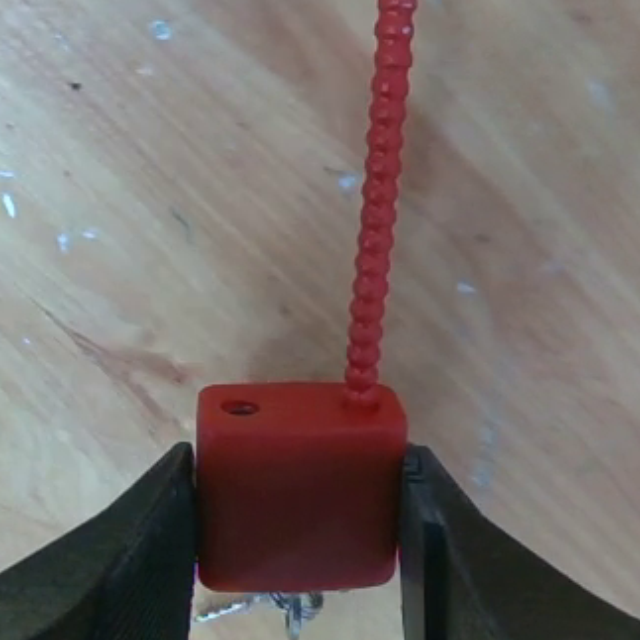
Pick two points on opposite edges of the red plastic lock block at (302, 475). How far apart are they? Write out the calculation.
True span ≈ 3.4 cm
Edge pixels: (302, 383), (302, 591)
Span in pixels = 591 - 383 = 208 px
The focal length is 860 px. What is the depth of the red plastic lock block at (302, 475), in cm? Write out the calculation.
Depth = focal length * true span / span in pixels = 860 * 3.4 / 208 = 14.1 cm
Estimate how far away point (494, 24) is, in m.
0.14
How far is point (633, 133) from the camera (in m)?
0.15
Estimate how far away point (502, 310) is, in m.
0.16
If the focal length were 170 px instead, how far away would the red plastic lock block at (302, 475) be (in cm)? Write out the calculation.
Depth = focal length * true span / span in pixels = 170 * 3.4 / 208 = 2.8 cm
